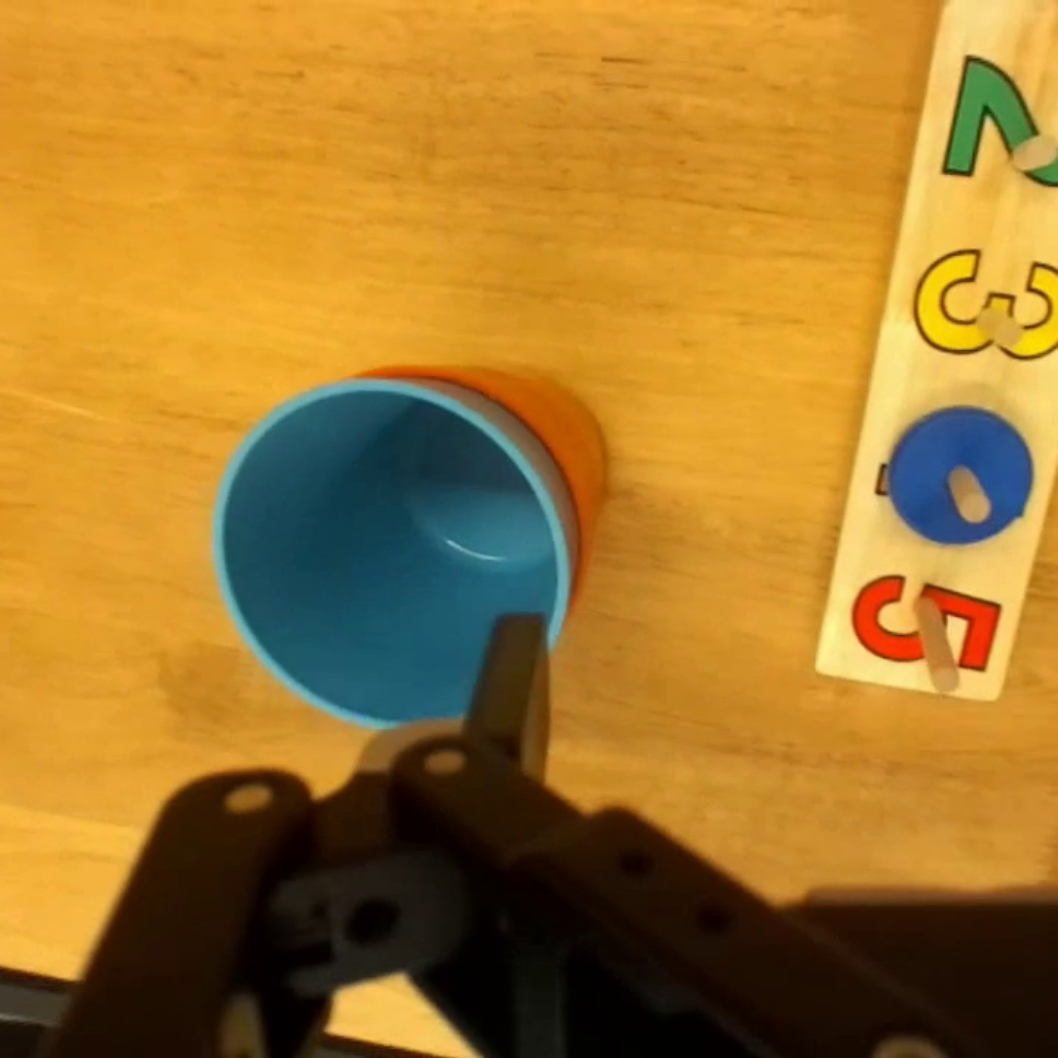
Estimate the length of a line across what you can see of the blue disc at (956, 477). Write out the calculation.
Physical span ≈ 3.8 cm
Edges: (895, 508), (1025, 443)
Span in the image = √((1025 − 895)² + (508 − 443)²) = 145 px
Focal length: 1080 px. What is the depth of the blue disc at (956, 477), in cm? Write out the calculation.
Depth = focal length × physical span / span in the image = 1080 × 3.8 / 145 = 28.3 cm
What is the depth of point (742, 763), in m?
0.35
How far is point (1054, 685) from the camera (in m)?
0.32
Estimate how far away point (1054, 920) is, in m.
0.09
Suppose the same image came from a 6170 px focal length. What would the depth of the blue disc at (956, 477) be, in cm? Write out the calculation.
Depth = focal length × physical span / span in the image = 6170 × 3.8 / 145 = 161.7 cm
